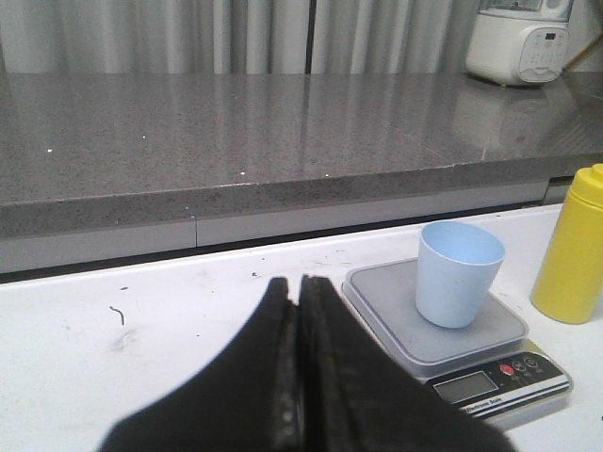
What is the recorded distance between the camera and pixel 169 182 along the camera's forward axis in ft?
1.83

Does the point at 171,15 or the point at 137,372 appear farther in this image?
the point at 171,15

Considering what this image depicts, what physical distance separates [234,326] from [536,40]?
1055mm

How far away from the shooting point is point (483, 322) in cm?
45.5

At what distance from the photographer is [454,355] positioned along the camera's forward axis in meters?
0.41

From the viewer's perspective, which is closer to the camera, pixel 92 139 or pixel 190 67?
pixel 92 139

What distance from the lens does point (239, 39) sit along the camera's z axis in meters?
1.14

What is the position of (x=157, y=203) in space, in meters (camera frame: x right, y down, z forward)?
(-0.168, -0.001, 0.539)

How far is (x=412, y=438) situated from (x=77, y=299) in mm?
515

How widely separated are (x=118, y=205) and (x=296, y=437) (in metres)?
0.51

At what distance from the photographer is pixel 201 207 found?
0.56 meters

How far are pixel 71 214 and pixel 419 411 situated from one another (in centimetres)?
52.3

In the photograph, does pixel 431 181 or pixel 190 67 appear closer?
pixel 431 181

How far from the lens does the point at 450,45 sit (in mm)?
1335

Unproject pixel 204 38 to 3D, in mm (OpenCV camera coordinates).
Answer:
(-233, -399, 1110)

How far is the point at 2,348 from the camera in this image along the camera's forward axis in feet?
1.42

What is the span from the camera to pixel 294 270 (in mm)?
574
